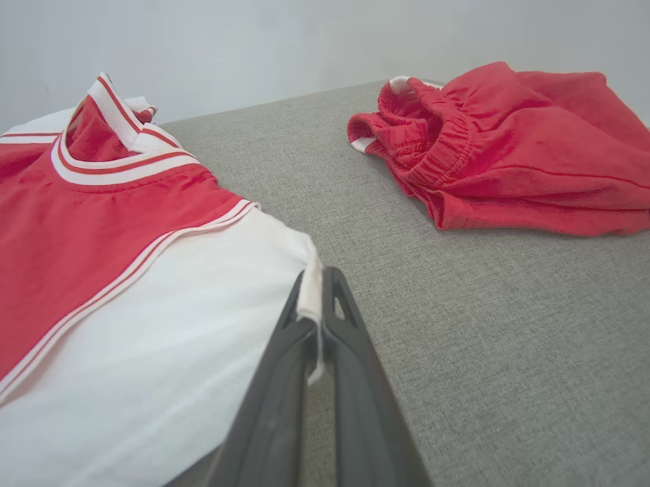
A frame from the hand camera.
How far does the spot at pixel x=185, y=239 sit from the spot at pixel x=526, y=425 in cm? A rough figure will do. I'd say 17 cm.
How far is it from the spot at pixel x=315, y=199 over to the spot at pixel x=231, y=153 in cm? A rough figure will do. That's roughly 10 cm.
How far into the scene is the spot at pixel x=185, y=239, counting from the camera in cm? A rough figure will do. Close to 17 cm.
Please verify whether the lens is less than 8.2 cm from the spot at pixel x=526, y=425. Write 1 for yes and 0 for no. 0
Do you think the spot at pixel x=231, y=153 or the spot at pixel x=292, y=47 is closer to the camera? the spot at pixel x=231, y=153
